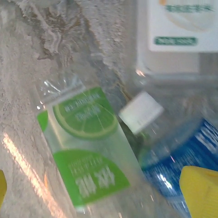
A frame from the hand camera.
- Q: how far are the fingertips from the blue label near (199, 145) in cm?
= 7.2
- Q: how far are the fingertips from the white label near (186, 27) in cm?
= 12.2
- Q: how far are the fingertips from the white cap near (141, 111) in cm?
= 6.3
- Q: how far are the fingertips from the green lime label near (86, 154) in cm?
= 2.8
